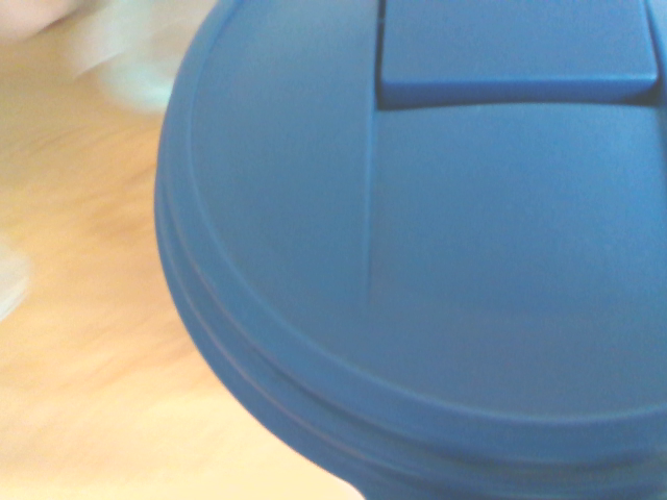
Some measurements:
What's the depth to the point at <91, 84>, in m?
Maybe 0.463 metres.

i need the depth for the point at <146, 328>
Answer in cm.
Roughly 39.8 centimetres from the viewpoint.

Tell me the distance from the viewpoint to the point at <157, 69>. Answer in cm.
It's roughly 45.9 centimetres from the lens.

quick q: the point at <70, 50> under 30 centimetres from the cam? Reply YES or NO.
NO

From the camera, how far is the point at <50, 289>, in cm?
It's 40.6 centimetres away.

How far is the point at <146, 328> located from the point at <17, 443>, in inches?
3.7 inches or so.

